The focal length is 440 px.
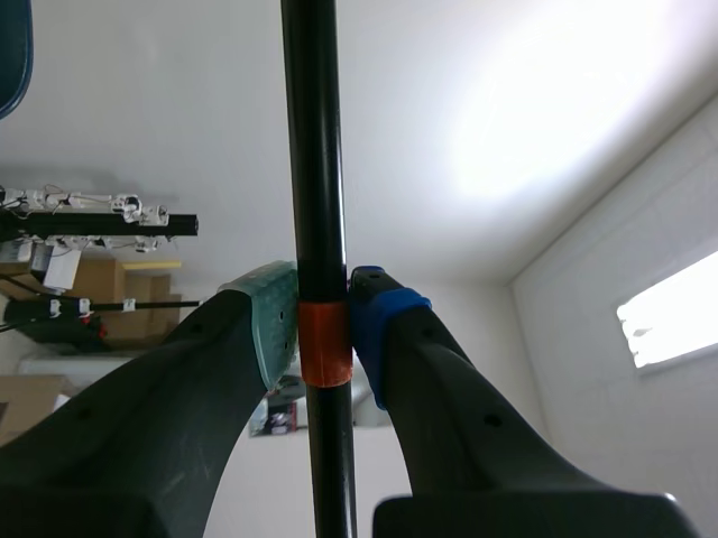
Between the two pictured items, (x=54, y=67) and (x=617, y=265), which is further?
(x=617, y=265)

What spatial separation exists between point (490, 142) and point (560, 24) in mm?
450

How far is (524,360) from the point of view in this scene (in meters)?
2.517

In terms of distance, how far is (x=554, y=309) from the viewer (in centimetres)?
226.8

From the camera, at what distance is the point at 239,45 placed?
45.00 inches

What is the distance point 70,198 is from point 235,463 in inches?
52.74

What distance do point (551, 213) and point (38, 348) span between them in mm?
2387

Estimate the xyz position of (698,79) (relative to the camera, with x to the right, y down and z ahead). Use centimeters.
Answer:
(105.3, -59.6, 137.3)

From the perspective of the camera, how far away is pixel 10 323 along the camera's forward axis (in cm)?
161.4

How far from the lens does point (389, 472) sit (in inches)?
87.84

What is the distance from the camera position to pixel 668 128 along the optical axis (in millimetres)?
1556

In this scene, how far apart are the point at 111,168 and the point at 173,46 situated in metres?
0.578

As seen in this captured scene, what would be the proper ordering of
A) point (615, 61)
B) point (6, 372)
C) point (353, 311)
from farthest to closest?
1. point (6, 372)
2. point (615, 61)
3. point (353, 311)

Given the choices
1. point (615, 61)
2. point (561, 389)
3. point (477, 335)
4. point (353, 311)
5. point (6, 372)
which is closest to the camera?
point (353, 311)

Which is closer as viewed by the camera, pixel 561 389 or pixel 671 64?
pixel 671 64

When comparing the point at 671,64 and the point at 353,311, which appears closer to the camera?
the point at 353,311

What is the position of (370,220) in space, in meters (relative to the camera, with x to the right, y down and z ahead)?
(0.020, -0.205, 1.938)

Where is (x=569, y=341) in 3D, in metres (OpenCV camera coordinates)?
(0.999, 0.367, 2.147)

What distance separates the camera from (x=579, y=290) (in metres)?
2.079

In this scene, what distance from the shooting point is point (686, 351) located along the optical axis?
1.524 m

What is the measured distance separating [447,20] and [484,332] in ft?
5.918

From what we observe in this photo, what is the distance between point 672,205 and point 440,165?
854mm

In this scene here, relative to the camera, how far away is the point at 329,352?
0.115 m
